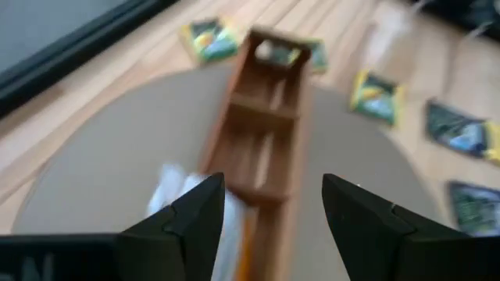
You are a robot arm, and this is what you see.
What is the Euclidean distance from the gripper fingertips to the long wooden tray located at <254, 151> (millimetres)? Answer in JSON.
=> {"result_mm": 140}
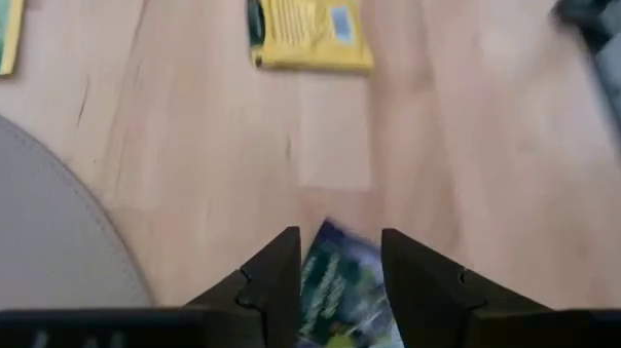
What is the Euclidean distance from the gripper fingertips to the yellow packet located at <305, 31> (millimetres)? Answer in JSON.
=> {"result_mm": 155}
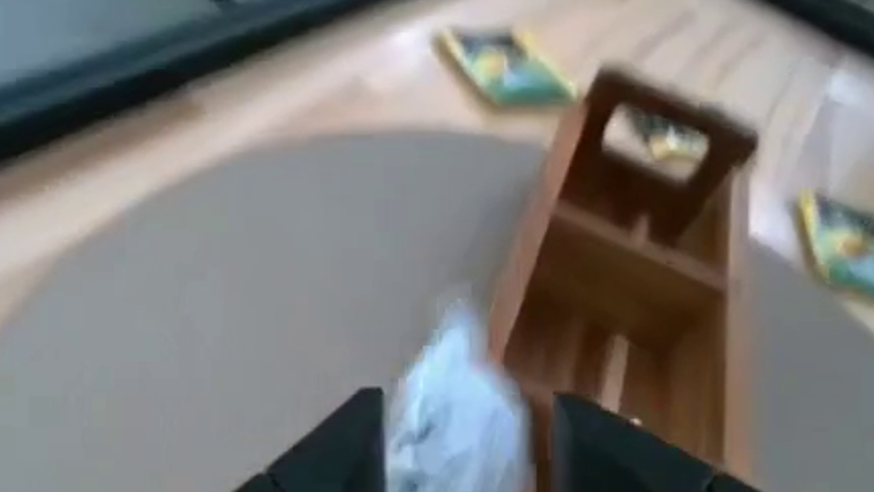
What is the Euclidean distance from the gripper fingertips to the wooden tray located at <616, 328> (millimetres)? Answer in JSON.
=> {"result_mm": 151}
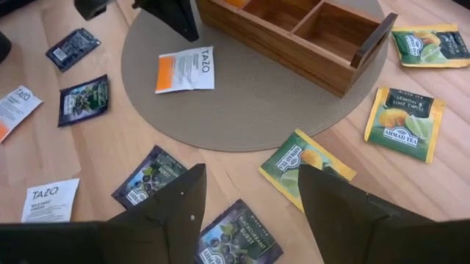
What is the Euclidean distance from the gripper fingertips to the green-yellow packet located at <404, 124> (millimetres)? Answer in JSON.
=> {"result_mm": 225}
